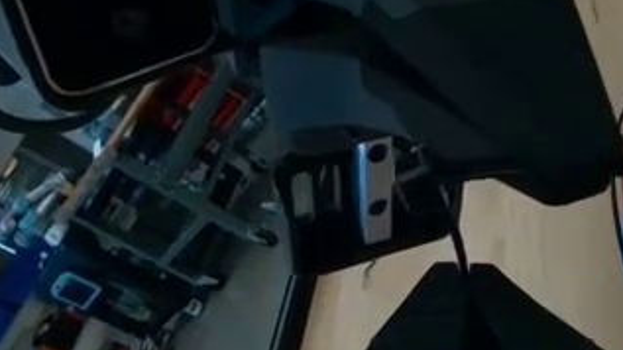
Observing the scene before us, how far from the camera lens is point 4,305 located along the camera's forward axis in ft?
14.57

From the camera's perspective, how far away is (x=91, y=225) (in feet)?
12.82

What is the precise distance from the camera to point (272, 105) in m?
0.15

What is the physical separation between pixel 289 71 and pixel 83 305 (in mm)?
4288

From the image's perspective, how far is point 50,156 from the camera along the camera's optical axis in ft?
14.28

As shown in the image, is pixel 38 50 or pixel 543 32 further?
pixel 38 50

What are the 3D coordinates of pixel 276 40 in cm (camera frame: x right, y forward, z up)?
(-0.7, 13.9, 2.9)

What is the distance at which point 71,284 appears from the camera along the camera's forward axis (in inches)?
160.15

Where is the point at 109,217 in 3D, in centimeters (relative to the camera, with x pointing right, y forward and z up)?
(-117.0, 397.4, -25.0)

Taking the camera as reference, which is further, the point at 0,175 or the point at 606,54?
the point at 0,175

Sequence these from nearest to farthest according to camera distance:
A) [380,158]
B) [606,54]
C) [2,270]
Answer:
[380,158], [606,54], [2,270]

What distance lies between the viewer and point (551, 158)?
8.3 centimetres

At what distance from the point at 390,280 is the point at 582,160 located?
1.200 ft

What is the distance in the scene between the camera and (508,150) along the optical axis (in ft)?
0.29

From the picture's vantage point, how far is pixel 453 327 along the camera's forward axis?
0.252ft

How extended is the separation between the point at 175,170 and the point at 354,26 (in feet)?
12.41

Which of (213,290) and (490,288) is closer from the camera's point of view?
(490,288)

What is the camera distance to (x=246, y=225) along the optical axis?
3.75m

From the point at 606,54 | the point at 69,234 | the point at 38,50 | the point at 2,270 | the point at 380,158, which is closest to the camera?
the point at 38,50

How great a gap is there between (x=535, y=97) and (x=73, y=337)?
15.326 ft

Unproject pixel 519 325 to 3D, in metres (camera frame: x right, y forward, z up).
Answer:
(0.026, 0.076, -0.019)

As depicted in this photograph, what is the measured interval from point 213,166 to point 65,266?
1.03m

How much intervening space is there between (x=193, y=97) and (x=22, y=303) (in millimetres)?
1736
